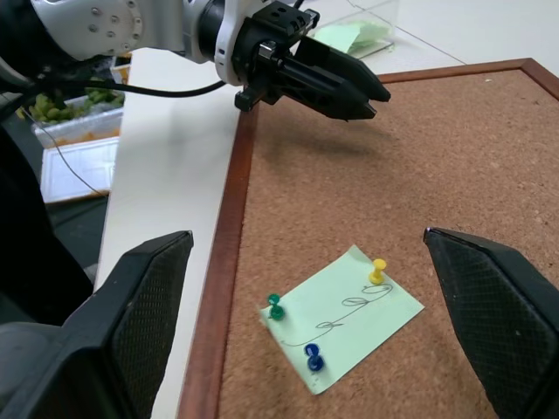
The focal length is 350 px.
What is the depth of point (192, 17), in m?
0.252
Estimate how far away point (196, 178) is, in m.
0.282
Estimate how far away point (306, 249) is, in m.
0.203
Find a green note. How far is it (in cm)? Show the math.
Position in the image: (345, 317)
Edge pixels: (285, 354), (372, 280)
Size in the image = √((372 - 285)² + (354 - 280)²) = 114 px
Physical size ≈ 5.9 cm
Distance from the camera = focal length × physical size / size in the image = 350 × 5.9 / 114 = 18.1 cm
